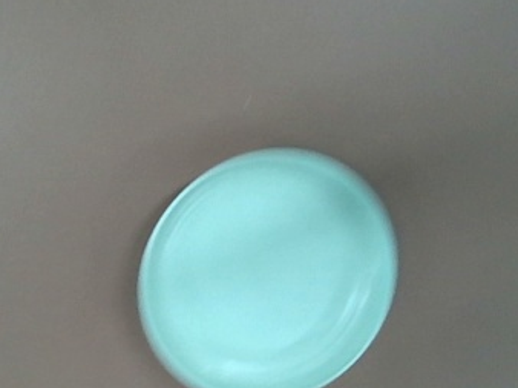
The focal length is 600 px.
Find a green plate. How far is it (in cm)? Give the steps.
Position in the image: (268, 276)
Edge pixels: (171, 374), (364, 181)
Span in the image = sqrt((364 - 171)^2 + (374 - 181)^2) = 273 px
Real span ≈ 20.6 cm
Depth = focal length * real span / span in the image = 600 * 20.6 / 273 = 45.3 cm
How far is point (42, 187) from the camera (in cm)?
43.2
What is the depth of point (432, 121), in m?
0.455
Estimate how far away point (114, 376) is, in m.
0.480
